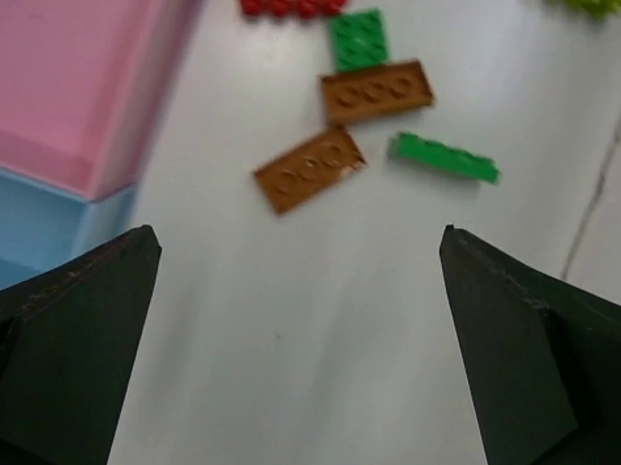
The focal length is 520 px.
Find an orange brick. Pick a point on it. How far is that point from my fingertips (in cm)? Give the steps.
Where the fingertips would meet: at (297, 241), depth ≈ 14.9 cm
Orange brick: at (322, 160), depth ≈ 31.4 cm
Ahead = object depth − fingertip depth = 31.4 − 14.9 = 16.5 cm
Right of the fingertips ≈ 0.8 cm
Down from the fingertips ≈ -2.9 cm
Straight-line distance = √(ahead² + right² + down²) = √(16.5² + 0.8² + (-2.9)²) = 16.8 cm
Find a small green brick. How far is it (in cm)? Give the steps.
Pixel: (358, 36)
Edge pixels: (354, 14), (363, 67)
Span in the image = √((363 − 354)² + (67 − 14)²) = 54 px
True span ≈ 3.1 cm
Depth = focal length × true span / span in the image = 520 × 3.1 / 54 = 29.9 cm
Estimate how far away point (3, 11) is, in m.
0.296
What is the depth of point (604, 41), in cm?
33.0
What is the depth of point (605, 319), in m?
0.080
